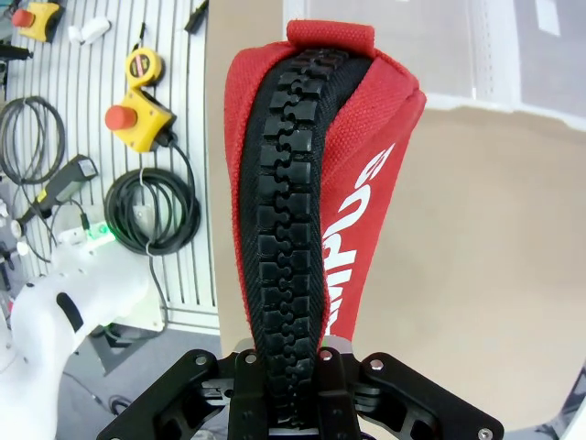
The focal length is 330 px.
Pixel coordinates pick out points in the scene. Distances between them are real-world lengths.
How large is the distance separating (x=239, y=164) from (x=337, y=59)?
0.129 feet

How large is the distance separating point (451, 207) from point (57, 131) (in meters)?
0.683

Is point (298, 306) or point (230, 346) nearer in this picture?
point (298, 306)

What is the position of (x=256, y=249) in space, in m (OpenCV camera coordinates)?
(-0.009, 0.005, 0.080)

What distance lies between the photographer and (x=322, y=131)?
76 millimetres

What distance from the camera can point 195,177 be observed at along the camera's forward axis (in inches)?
20.15

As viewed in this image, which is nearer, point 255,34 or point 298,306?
point 298,306

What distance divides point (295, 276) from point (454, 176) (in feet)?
1.042

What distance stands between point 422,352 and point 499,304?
0.119 m

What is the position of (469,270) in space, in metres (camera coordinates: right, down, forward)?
(0.211, 0.052, 0.359)

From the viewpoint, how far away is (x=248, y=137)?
77 millimetres

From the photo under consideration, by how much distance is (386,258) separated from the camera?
1.209 feet

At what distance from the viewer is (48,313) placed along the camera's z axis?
330 millimetres

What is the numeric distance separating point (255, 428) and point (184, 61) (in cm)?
53.0

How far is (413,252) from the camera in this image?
0.363m

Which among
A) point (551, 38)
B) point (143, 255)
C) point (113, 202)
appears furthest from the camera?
point (143, 255)

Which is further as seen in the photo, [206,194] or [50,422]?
[206,194]

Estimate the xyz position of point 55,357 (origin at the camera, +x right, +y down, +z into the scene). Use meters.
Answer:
(-0.295, 0.162, 0.314)

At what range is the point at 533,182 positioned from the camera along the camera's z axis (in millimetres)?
321

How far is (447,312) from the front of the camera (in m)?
0.376

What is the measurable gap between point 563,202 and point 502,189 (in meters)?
0.101

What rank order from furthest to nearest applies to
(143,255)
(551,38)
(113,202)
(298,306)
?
(143,255), (113,202), (551,38), (298,306)

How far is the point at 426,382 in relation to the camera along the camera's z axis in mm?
89
